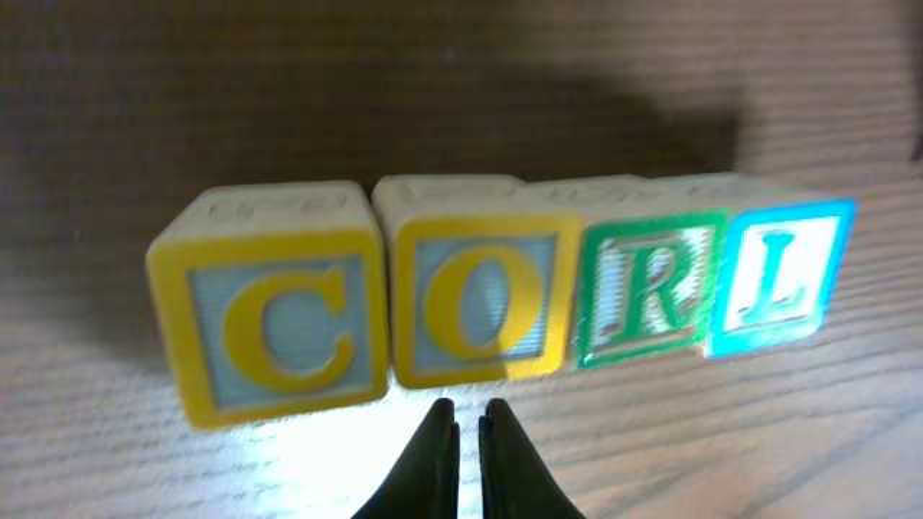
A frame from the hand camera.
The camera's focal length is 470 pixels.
Q: If the photo were cut along a vertical line running between the blue-faced cube near (789, 224) and the wooden cube near (267, 264), which piece would hold the wooden cube near (267, 264), the right or left one?
A: left
Q: Hooking the blue-faced cube near (789, 224) and towing it rightward across the picture would take it which way, toward the centre or away from the centre?
A: away from the centre
